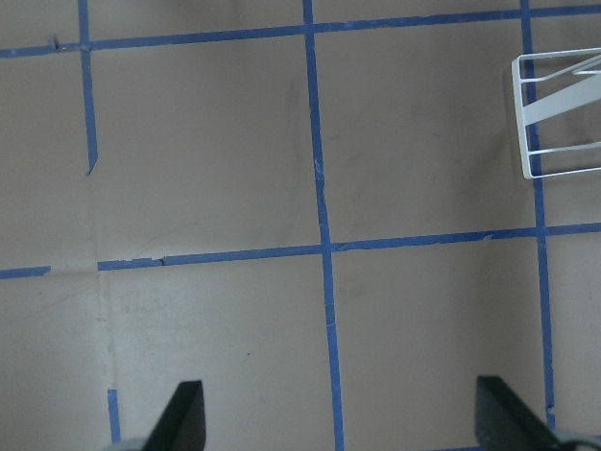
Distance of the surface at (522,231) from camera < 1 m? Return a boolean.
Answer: true
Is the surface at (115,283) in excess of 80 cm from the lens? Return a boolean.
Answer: false
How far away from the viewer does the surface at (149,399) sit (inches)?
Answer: 19.4 in
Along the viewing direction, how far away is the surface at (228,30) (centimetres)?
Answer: 48.3 cm
